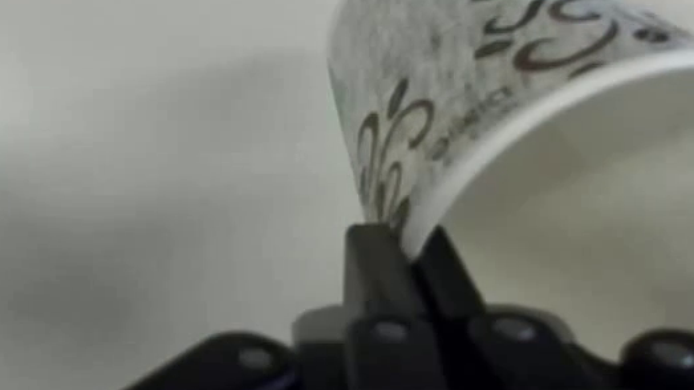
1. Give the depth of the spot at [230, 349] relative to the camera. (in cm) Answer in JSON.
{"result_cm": 12.1}
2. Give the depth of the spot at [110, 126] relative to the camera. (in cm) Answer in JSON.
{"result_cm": 32.4}
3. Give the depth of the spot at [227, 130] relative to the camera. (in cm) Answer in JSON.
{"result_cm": 33.4}
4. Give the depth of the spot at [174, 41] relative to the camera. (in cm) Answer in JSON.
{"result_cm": 31.8}
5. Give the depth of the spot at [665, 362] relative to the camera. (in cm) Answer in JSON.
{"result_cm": 12.5}
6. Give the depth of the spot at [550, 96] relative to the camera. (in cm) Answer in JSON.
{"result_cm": 15.9}
